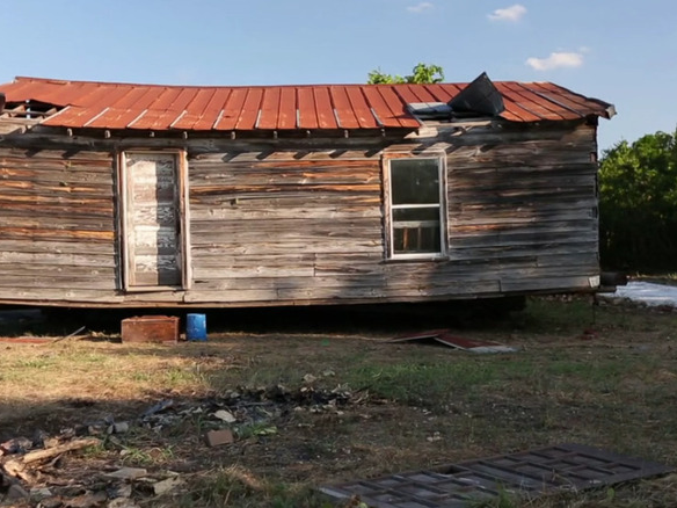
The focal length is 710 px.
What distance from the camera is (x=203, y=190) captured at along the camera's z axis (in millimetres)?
10910

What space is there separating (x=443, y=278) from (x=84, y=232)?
5.55 meters

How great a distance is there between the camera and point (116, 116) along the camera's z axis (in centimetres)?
1109

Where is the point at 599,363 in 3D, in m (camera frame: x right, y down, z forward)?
(2.86, 1.20, 7.69)

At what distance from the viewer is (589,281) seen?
11.1 meters

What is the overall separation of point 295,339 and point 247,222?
76.7 inches

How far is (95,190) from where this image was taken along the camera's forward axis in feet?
35.5

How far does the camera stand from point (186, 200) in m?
10.9

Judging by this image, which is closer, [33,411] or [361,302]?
[33,411]

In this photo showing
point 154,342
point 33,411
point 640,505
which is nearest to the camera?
point 640,505

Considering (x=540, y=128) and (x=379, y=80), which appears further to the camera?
(x=379, y=80)

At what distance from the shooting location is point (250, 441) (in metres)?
4.85

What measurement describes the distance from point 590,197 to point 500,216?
1455mm

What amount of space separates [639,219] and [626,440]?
21.1 metres

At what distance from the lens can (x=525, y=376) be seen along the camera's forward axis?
693 centimetres

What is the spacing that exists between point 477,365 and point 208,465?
4.04 m

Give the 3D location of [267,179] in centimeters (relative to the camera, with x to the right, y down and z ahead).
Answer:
(-110, -115, 1095)

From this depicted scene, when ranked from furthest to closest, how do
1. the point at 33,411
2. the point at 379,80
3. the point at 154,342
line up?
1. the point at 379,80
2. the point at 154,342
3. the point at 33,411

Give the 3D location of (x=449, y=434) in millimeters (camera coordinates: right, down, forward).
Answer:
(783, 1273, 4989)

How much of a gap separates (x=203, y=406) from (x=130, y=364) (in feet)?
9.57

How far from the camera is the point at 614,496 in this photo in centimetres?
366

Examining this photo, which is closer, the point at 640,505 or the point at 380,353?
the point at 640,505

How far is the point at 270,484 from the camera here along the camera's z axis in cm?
398
